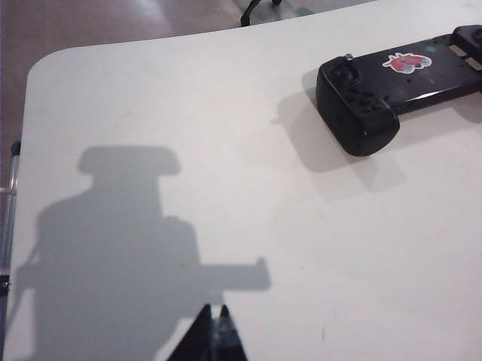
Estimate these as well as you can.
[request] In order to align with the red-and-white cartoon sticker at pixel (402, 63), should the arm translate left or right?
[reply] Right
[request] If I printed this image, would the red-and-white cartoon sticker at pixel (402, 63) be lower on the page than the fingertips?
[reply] No
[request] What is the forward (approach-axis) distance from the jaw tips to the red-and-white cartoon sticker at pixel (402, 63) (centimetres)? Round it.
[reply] Approx. 31 centimetres
